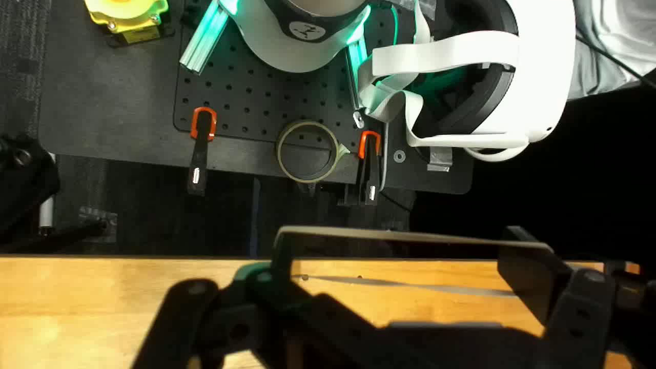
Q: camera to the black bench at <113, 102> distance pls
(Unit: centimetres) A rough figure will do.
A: 46 cm
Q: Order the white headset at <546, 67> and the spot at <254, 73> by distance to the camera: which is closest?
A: the white headset at <546, 67>
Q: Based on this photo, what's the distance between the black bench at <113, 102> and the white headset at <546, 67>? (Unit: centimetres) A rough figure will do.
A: 48 cm
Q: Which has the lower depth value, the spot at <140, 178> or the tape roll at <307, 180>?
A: the tape roll at <307, 180>
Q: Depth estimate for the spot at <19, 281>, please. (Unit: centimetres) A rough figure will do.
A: 43 cm
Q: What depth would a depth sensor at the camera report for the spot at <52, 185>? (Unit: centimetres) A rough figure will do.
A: 125 cm
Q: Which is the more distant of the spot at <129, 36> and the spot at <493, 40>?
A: the spot at <129, 36>
